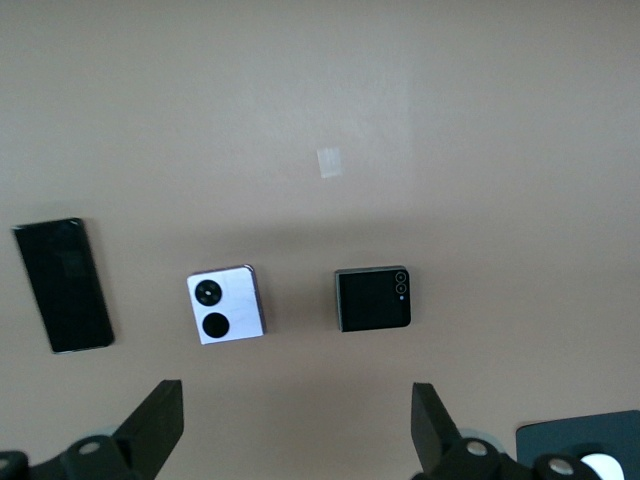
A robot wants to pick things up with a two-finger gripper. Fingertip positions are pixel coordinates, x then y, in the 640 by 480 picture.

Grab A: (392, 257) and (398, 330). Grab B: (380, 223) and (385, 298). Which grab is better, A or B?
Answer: A

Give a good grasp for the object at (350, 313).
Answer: [[365, 333], [378, 260]]

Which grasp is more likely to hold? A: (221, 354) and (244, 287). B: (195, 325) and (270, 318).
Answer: B

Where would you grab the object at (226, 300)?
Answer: [[191, 308], [266, 296]]

